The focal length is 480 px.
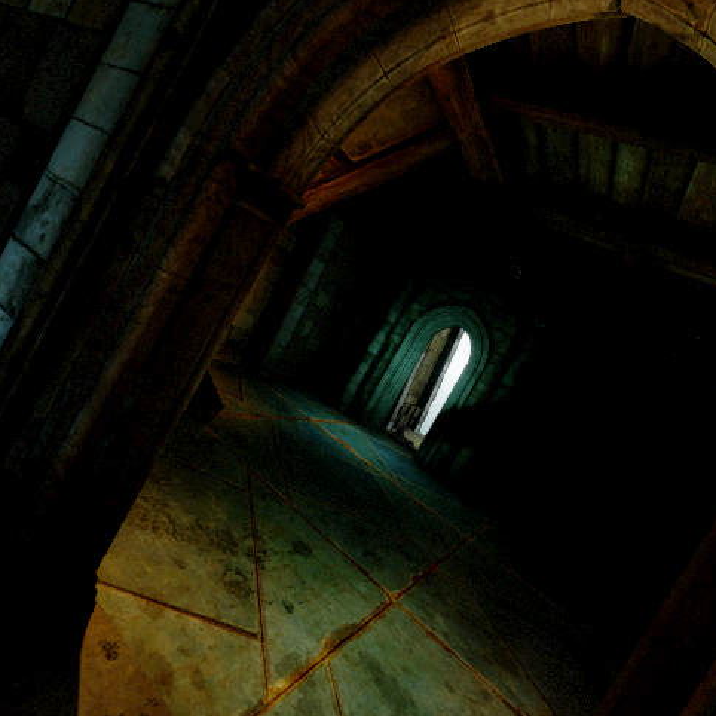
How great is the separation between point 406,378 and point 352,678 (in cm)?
990

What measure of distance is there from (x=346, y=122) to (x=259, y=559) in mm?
4503

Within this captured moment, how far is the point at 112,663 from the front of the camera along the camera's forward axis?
8.08 feet

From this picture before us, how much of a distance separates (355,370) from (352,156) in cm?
990

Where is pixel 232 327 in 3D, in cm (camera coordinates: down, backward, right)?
(-78, -1157, -313)

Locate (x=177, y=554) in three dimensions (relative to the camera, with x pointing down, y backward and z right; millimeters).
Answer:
(1825, -4484, -1700)

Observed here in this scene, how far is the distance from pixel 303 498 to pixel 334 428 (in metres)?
4.78

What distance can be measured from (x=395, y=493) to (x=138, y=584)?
643 cm

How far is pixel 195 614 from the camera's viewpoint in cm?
396

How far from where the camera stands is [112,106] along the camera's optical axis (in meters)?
2.12

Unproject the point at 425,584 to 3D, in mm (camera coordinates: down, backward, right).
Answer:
(3073, -6798, 899)

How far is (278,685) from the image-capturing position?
150 inches

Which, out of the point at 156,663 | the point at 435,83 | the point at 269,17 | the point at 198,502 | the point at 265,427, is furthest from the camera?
the point at 265,427

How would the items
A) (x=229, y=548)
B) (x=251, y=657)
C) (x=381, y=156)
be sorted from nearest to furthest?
(x=251, y=657)
(x=381, y=156)
(x=229, y=548)

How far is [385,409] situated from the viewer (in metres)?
14.0

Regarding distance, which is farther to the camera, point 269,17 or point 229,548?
point 229,548

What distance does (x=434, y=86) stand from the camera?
3.66m

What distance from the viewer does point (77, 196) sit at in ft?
6.96

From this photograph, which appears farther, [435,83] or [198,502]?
[198,502]

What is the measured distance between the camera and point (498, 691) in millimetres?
5420

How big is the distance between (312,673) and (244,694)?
0.74 metres

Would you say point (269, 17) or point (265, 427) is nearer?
point (269, 17)

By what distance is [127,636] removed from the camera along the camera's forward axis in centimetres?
342
